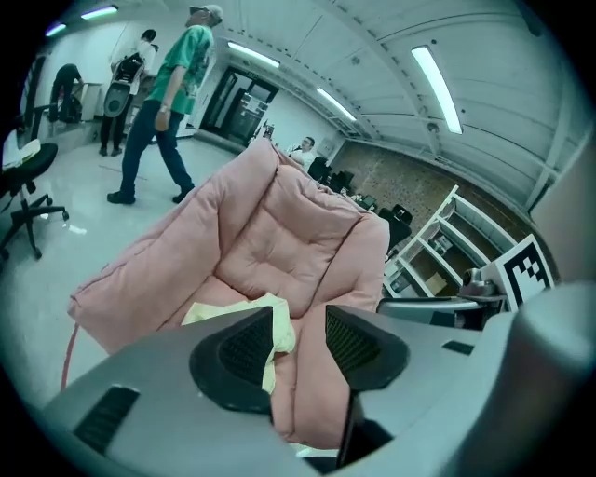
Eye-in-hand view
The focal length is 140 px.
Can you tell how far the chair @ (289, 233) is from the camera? 52cm
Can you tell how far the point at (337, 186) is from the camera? 306cm
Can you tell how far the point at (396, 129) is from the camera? 246cm
